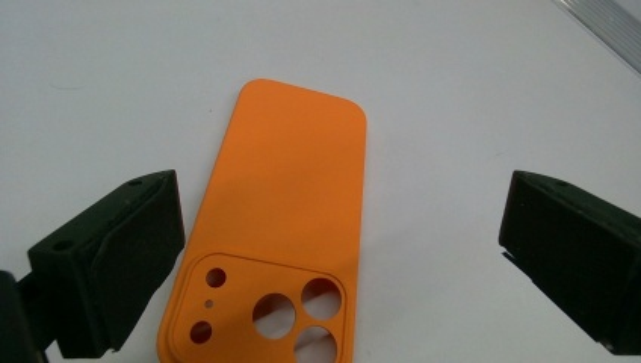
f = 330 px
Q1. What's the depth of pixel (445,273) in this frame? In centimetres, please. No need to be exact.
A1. 17cm

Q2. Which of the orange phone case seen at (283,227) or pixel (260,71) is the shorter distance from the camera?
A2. the orange phone case seen at (283,227)

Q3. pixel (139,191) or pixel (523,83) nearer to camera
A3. pixel (139,191)

